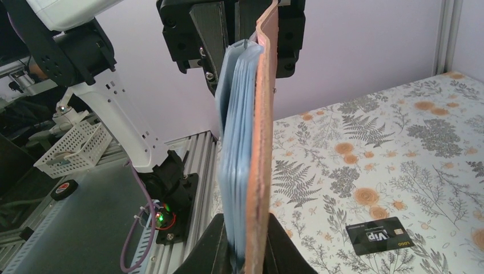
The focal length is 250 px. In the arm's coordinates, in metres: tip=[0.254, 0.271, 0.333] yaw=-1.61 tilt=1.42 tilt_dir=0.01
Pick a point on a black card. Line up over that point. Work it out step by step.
Black card: pixel (377, 236)
Going straight down, the gripper lands: below the image
Offset right in the image ≈ 0.124 m
Offset up in the image ≈ 0.180 m
Image right, in the arm's axes = (cos(yaw), sin(yaw)) = (cos(-1.61), sin(-1.61)) = (-0.039, -0.999)
Image up, in the arm's axes = (-sin(yaw), cos(yaw)) = (0.999, -0.039)
Move = offset right * image right + offset up * image up = 0.124 * (-0.039, -0.999) + 0.180 * (0.999, -0.039) = (0.175, -0.131) m
Target = tip + move = (0.254, 0.271) + (0.175, -0.131) = (0.429, 0.140) m
Distance to move = sqrt(0.175^2 + (-0.131)^2) = 0.219 m
Lined up to begin with (within 0.02 m)? 0.219 >= 0.02, so no
